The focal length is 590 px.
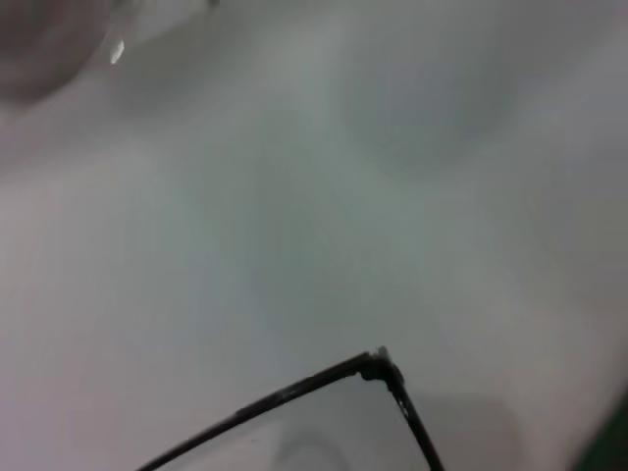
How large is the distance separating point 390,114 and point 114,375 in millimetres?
157

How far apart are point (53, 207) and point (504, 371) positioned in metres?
0.20

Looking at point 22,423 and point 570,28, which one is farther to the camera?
point 570,28

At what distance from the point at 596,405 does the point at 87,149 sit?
0.813ft

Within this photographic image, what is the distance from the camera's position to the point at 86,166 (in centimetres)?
23.2

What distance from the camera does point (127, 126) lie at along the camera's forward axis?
23.8 centimetres

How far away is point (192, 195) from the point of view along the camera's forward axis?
9.49 inches

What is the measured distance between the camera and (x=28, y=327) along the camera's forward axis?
0.727ft

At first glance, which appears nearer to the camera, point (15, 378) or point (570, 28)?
point (15, 378)

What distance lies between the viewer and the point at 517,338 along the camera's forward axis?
26.5 centimetres

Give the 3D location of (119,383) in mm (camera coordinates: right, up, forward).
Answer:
(-77, -56, 228)

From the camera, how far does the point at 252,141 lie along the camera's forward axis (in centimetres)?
24.8

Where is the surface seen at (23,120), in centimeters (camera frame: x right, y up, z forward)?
(-11.3, 4.5, 22.9)

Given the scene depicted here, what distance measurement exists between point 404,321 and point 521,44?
0.14 meters

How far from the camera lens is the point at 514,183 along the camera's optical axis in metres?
0.28

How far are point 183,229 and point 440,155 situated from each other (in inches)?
4.65

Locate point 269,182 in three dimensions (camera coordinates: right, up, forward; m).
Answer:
(-0.021, 0.023, 0.248)

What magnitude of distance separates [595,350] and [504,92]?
12.6cm

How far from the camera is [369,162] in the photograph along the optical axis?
0.26 metres

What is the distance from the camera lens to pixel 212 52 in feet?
0.81
